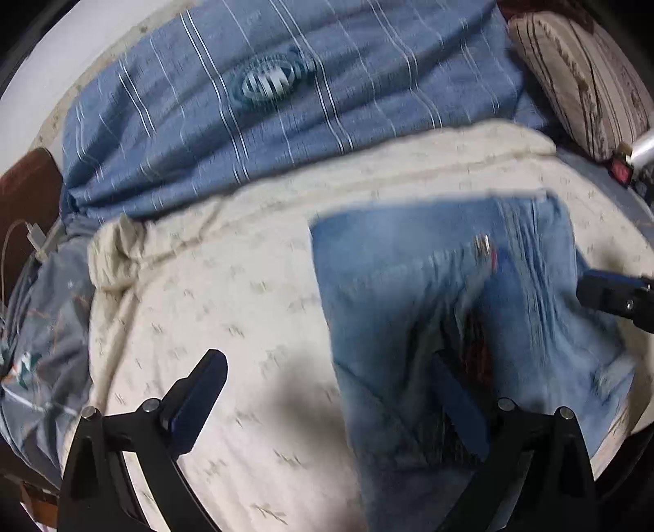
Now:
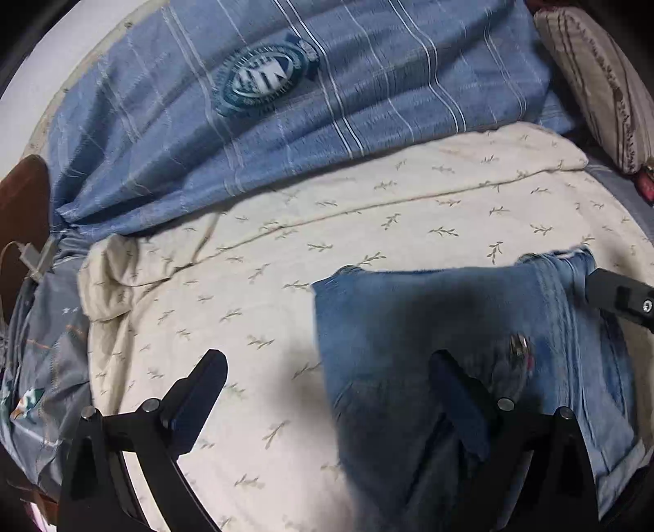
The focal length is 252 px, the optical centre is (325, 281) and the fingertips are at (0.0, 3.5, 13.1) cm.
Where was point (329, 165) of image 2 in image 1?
[323, 156]
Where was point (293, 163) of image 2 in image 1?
[292, 153]
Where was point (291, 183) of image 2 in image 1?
[289, 171]
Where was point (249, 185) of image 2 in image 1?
[254, 172]
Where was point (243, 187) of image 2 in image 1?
[247, 173]
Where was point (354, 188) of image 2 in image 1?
[344, 173]
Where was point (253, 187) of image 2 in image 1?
[257, 174]
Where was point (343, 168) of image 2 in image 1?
[334, 159]
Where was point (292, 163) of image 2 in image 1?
[292, 152]
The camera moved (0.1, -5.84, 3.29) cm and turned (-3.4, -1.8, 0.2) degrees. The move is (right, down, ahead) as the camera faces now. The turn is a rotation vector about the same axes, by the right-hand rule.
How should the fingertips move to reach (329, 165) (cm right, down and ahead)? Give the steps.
In image 1: (323, 156)
Lens distortion: too large to triangulate
Depth ~ 30.6 cm
Right of the camera ~ 0.5 cm
Down from the camera ~ -15.2 cm
Offset = (right, down, depth) - fingertips = (0.5, -15.2, 30.6) - (0.0, 3.5, 13.1) = (0.5, -18.7, 17.5) cm
Would the fingertips close on that exact spot? no
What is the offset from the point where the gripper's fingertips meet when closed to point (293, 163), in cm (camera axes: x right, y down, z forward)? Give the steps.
In image 1: (292, 153)
Lens distortion: too large to triangulate
Depth ~ 28.6 cm
Right of the camera ~ -4.0 cm
Down from the camera ~ -14.6 cm
Offset = (right, down, depth) - fingertips = (-4.0, -14.6, 28.6) - (0.0, 3.5, 13.1) = (-4.0, -18.1, 15.5) cm
Would the fingertips close on that exact spot? no
